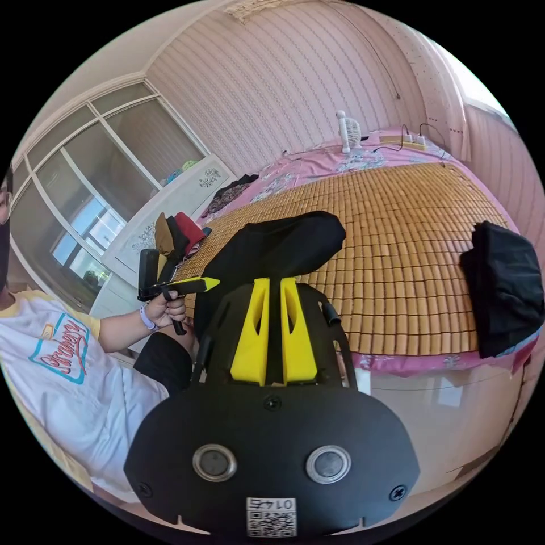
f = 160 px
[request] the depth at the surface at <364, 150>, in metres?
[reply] Maybe 0.781 m.
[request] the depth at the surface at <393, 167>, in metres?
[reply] Maybe 0.532 m.
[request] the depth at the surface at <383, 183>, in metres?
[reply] Maybe 0.505 m.
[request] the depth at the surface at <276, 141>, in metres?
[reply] Maybe 1.478 m.
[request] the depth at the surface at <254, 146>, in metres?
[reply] Maybe 1.585 m.
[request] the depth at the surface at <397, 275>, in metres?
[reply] Maybe 0.304 m.
